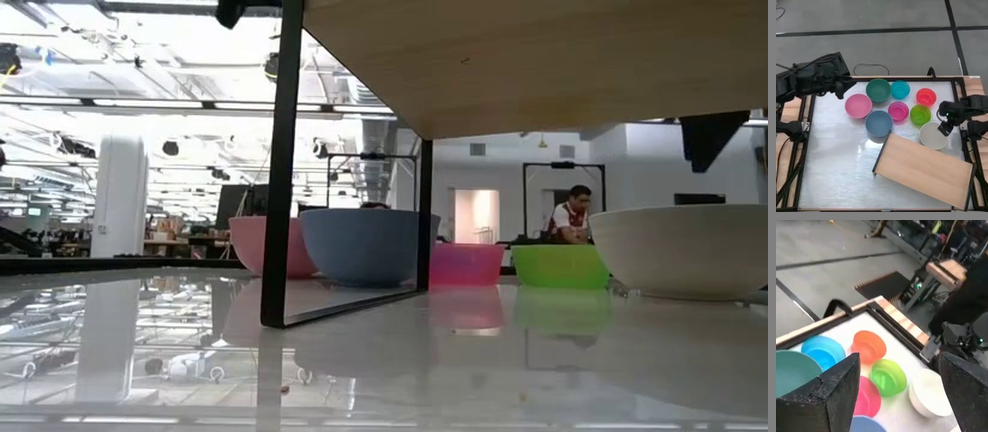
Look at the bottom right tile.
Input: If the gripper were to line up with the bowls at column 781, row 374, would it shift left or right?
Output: left
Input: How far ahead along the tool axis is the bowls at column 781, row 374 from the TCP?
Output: 27 cm
